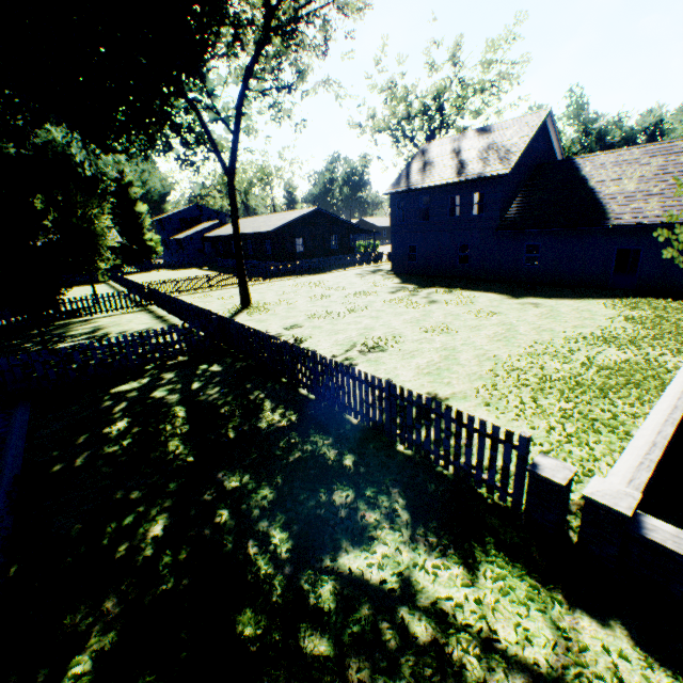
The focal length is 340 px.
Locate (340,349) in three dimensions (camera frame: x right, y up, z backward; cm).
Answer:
(-2, -29, -1223)

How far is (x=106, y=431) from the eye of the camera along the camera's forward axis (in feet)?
25.6

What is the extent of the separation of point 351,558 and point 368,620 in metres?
0.76

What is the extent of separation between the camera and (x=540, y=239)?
71.7 ft

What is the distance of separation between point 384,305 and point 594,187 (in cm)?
1536

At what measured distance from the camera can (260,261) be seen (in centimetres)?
4162

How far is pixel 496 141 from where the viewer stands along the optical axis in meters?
25.2

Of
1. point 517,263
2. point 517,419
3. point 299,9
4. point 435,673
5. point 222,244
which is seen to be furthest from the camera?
point 222,244

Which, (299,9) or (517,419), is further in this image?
(299,9)

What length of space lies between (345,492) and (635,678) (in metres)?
3.62

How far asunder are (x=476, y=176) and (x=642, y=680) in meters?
26.3

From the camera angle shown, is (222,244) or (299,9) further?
(222,244)

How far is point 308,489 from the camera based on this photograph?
18.4ft

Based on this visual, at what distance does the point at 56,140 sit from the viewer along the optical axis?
49375 millimetres

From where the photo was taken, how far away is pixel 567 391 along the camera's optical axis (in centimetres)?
831

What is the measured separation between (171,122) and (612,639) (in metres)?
20.7

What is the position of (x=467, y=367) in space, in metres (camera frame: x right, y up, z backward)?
(3.71, -0.77, -10.02)

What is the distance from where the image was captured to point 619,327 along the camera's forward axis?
12.8 meters

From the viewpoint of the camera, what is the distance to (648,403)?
24.5ft

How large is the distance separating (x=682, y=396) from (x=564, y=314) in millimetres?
9650

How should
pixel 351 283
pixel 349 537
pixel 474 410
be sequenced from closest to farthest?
pixel 349 537, pixel 474 410, pixel 351 283

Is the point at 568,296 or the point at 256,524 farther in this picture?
the point at 568,296

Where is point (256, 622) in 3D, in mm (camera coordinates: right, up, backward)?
(-928, -3077, -3736)
